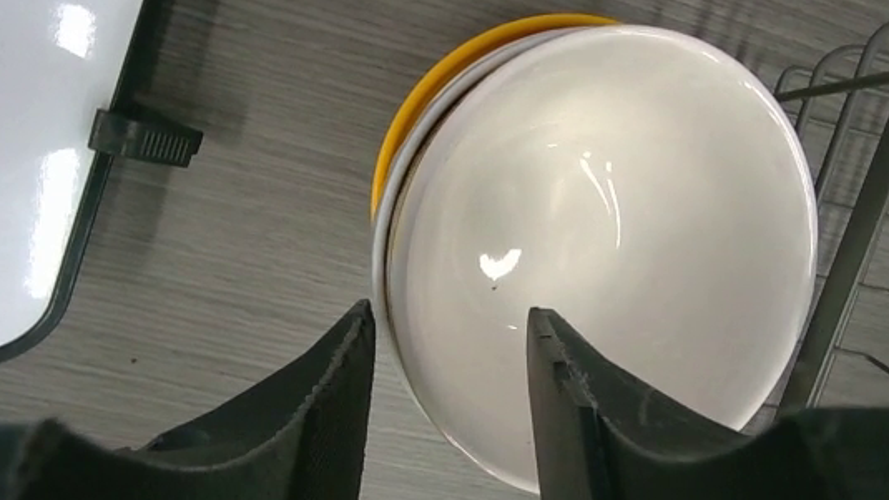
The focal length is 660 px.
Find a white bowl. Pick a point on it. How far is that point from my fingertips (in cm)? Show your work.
Where the fingertips would meet: pixel (457, 319), depth ≈ 14.9 cm
White bowl: pixel (615, 181), depth ≈ 17.9 cm
Ahead = object depth − fingertip depth = 17.9 − 14.9 = 3.0 cm
Right of the fingertips ≈ 4.3 cm
Down from the fingertips ≈ -3.4 cm
Straight-line distance = √(ahead² + right² + down²) = √(3.0² + 4.3² + (-3.4)²) = 6.2 cm
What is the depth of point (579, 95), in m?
0.159
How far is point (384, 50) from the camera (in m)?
0.247
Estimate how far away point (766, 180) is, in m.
0.162
